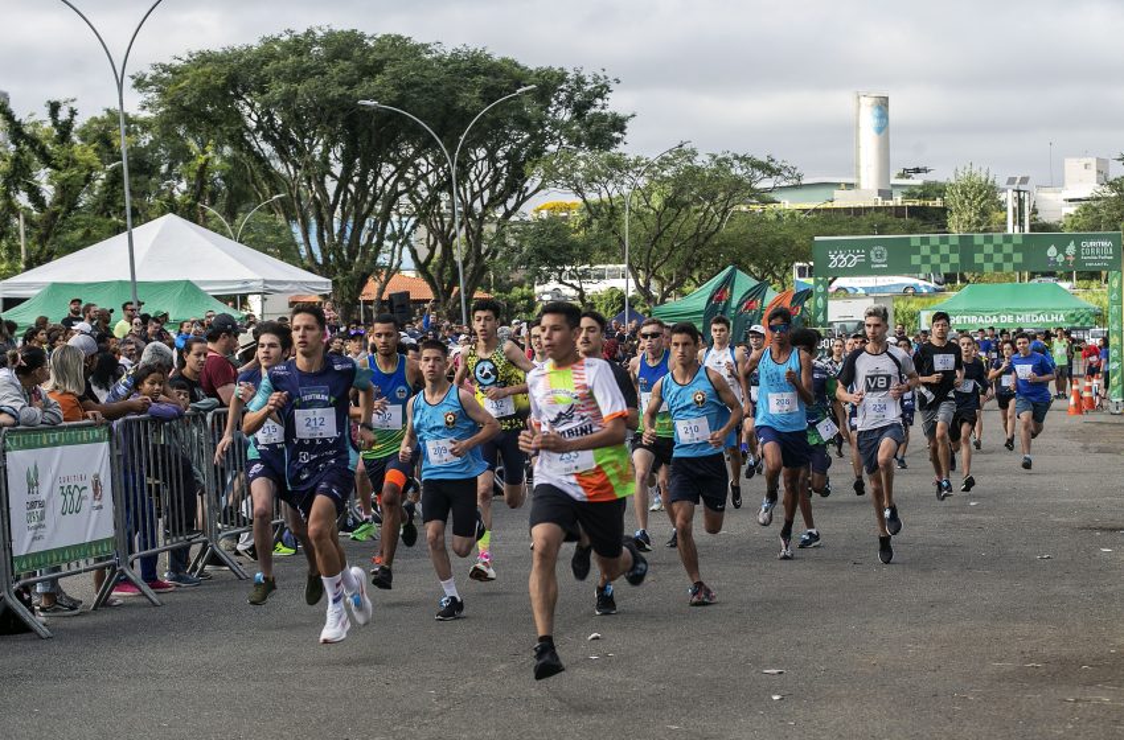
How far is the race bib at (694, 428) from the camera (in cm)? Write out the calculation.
Edges: (675, 430), (710, 430)
True span ≈ 23.8 cm
Apparent span = 710 - 675 = 35 px
Focal length ≈ 1600 px
Depth = focal length · true span / apparent span = 1600 · 23.8 / 35 = 1088.0 cm
